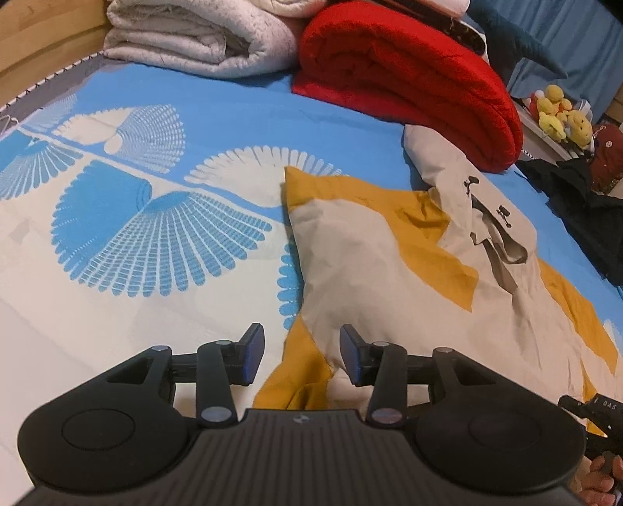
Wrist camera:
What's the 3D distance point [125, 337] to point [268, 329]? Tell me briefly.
About 12.9 cm, straight-line.
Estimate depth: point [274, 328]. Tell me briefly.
The depth is 25.0 cm.
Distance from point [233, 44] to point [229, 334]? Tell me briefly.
55.6 cm or so.
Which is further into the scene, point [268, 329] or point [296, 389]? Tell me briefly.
That would be point [268, 329].
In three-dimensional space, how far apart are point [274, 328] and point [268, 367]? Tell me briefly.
Roughly 3.7 cm.
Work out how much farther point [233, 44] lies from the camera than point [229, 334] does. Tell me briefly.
Looks like 22.2 cm.
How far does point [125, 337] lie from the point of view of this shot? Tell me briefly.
Maybe 20.6 cm.
